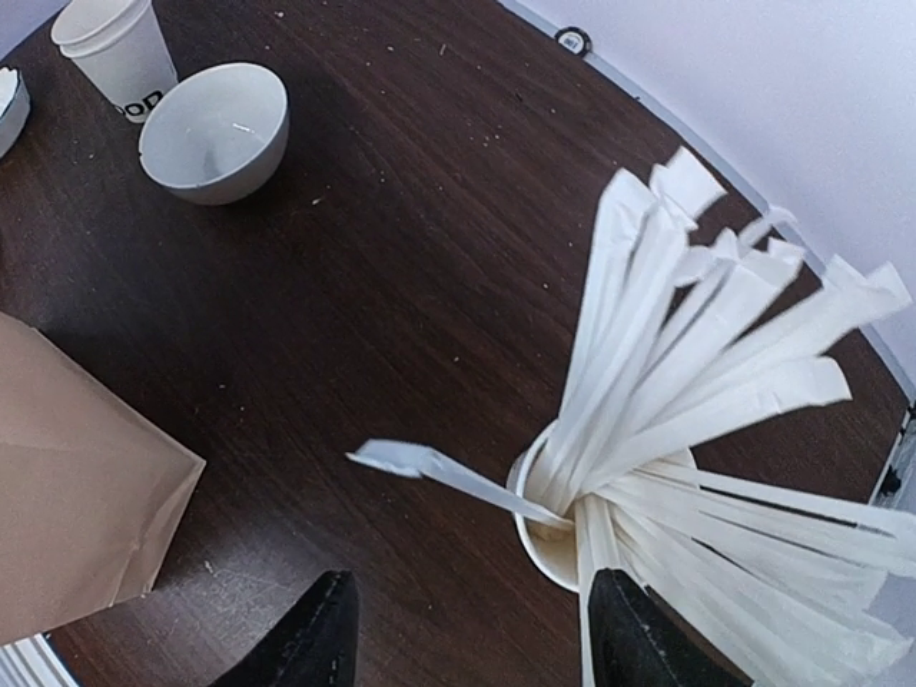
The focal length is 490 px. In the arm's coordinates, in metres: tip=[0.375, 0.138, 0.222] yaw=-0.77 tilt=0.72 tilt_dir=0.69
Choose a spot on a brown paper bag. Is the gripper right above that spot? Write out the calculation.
Brown paper bag: at (96, 485)
Going straight down, the gripper lands at: (440, 525)
Offset right in the image: about -0.170 m
Offset up in the image: about 0.015 m
Image right, in the arm's axes = (cos(yaw), sin(yaw)) = (cos(-0.77), sin(-0.77)) = (0.718, -0.696)
Image up, in the arm's axes = (-sin(yaw), cos(yaw)) = (0.696, 0.718)
Move = offset right * image right + offset up * image up = -0.170 * (0.718, -0.696) + 0.015 * (0.696, 0.718) = (-0.112, 0.129) m
New position = tip + move = (0.375, 0.138) + (-0.112, 0.129) = (0.263, 0.267) m
Length of the move = sqrt((-0.112)^2 + 0.129^2) = 0.171 m
Lined up (within 0.02 m)? 0.171 >= 0.02, so no
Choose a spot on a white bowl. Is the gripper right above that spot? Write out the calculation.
White bowl: at (215, 136)
Going straight down, the gripper lands at: (440, 525)
Offset right in the image: about -0.187 m
Offset up in the image: about 0.286 m
Image right, in the arm's axes = (cos(yaw), sin(yaw)) = (cos(-0.77), sin(-0.77)) = (0.718, -0.696)
Image up, in the arm's axes = (-sin(yaw), cos(yaw)) = (0.696, 0.718)
Move = offset right * image right + offset up * image up = -0.187 * (0.718, -0.696) + 0.286 * (0.696, 0.718) = (0.065, 0.335) m
New position = tip + move = (0.375, 0.138) + (0.065, 0.335) = (0.440, 0.473) m
Length of the move = sqrt(0.065^2 + 0.335^2) = 0.341 m
Lined up (within 0.02 m)? 0.341 >= 0.02, so no
